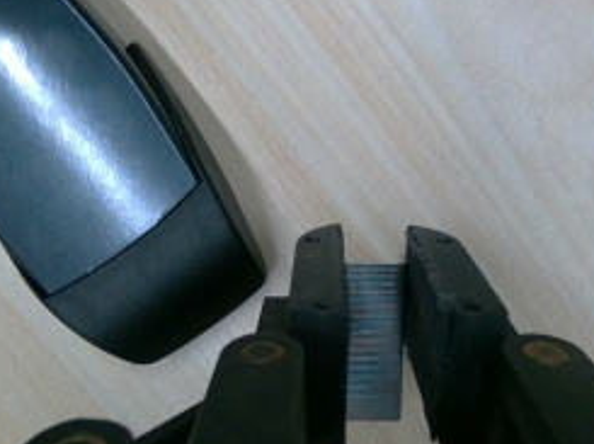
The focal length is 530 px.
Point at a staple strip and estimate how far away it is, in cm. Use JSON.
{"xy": [374, 340], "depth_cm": 9.6}
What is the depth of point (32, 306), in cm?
13.5
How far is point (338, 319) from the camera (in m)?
0.073
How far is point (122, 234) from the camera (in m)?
0.115
